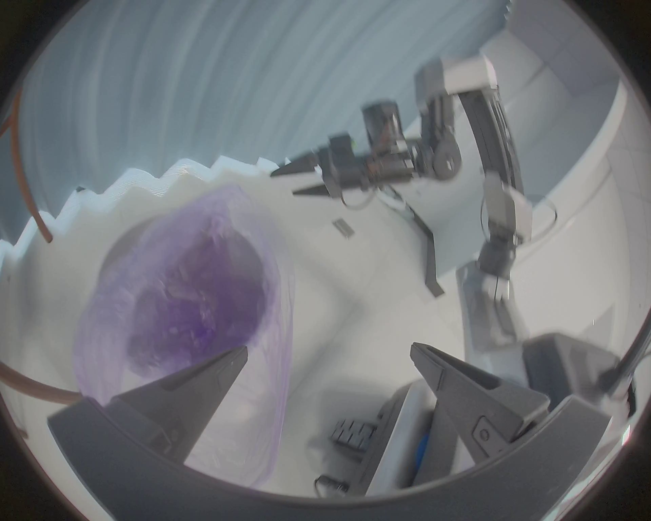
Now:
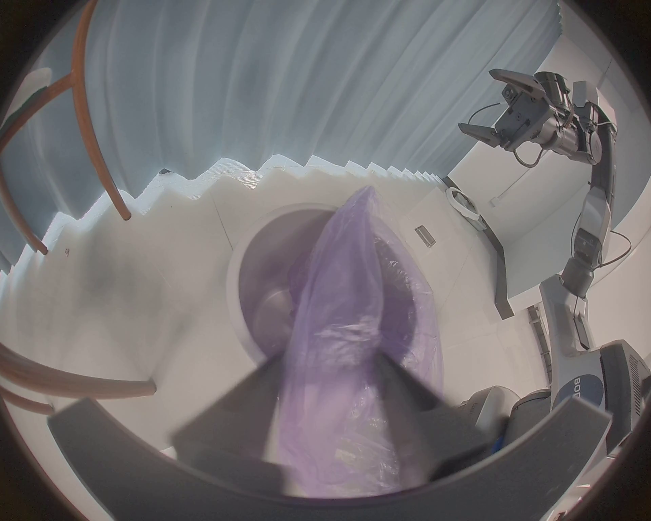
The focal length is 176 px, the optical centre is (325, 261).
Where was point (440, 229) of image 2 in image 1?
[362, 220]
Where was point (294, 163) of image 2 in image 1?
[201, 166]
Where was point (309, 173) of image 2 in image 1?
[219, 175]
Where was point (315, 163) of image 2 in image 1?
[225, 164]
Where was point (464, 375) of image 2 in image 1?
[395, 357]
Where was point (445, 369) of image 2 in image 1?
[371, 355]
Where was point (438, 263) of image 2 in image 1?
[357, 252]
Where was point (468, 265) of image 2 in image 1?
[393, 251]
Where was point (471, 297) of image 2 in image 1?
[396, 282]
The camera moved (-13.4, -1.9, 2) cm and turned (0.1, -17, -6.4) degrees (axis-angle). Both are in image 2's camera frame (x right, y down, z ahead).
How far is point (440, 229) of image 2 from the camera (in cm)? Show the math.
Same point in image 1: (362, 220)
Lens distortion: too large to triangulate
Depth ≈ 94.1 cm
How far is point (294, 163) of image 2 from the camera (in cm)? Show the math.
Same point in image 1: (201, 166)
Lens distortion: too large to triangulate
Depth ≈ 69.5 cm
